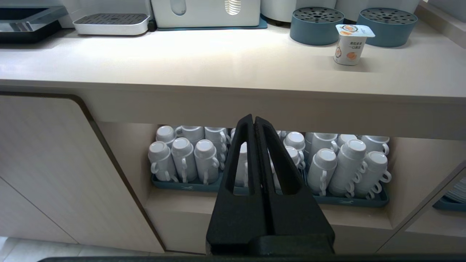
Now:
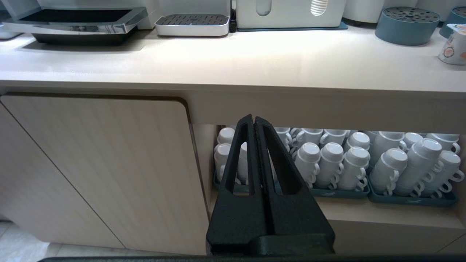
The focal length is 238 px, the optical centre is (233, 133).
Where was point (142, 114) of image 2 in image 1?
[41, 111]
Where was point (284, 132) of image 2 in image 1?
[218, 131]
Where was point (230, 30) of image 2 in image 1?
[149, 29]
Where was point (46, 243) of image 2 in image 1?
[4, 238]
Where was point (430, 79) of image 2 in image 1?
[311, 79]
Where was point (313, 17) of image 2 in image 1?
[230, 16]
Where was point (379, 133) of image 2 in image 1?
[313, 133]
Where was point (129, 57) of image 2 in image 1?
[38, 55]
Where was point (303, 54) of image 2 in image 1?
[204, 53]
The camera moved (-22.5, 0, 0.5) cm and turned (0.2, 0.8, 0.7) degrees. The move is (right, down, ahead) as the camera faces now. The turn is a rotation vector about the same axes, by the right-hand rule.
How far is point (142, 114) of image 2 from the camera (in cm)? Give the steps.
Match in image 1: (41, 111)
Lens distortion: small
With the camera's turn undone = (41, 111) rotated by (-0.2, -0.8, -0.7) degrees = (35, 114)
Parallax in x = 35 - 142 = -107 px
Pixels from centre = 35 - 233 = -198 px
Depth = (focal length * move right - pixels from centre * move ahead) / parallax = (238 * (-22.5) - (-198) * 0.5) / (-107) = (-5355 - (-99)) / (-107) = -5256 / (-107) = 49.1 cm
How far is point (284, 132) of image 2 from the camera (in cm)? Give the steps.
Match in image 1: (218, 131)
Lens distortion: small
With the camera's turn undone = (218, 131) rotated by (-0.2, -0.8, -0.7) degrees = (215, 132)
Parallax in x = 215 - 284 = -69 px
Pixels from centre = 215 - 233 = -18 px
Depth = (focal length * move right - pixels from centre * move ahead) / parallax = (238 * (-22.5) - (-18) * 0.5) / (-69) = (-5355 - (-9)) / (-69) = -5346 / (-69) = 77.5 cm
